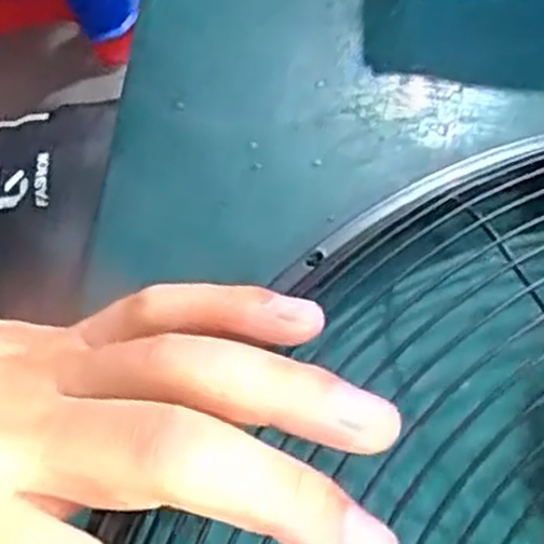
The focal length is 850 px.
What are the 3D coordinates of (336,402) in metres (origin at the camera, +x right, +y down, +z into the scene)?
(0.014, 0.028, 0.186)

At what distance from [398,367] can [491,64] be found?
132mm

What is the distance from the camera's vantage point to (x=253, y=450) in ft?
0.602

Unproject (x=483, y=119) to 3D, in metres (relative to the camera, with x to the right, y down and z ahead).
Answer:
(0.084, -0.061, 0.336)

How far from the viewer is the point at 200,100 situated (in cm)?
34.6

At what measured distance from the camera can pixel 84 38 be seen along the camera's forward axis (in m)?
1.123

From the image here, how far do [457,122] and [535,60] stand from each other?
0.046m

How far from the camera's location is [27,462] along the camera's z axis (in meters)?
0.194

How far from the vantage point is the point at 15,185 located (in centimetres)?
46.3

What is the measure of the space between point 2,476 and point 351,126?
203 millimetres

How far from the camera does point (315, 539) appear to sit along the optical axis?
17.7 cm

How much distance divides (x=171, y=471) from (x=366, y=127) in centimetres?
19.6

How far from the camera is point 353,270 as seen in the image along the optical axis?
29.8 cm

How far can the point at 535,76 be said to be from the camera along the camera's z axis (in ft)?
1.126

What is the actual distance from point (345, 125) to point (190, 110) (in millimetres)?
64

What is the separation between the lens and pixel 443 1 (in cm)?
35.2

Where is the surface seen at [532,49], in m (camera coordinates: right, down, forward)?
(0.108, -0.093, 0.347)

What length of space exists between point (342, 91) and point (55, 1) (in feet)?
2.688

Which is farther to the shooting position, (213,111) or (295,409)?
(213,111)
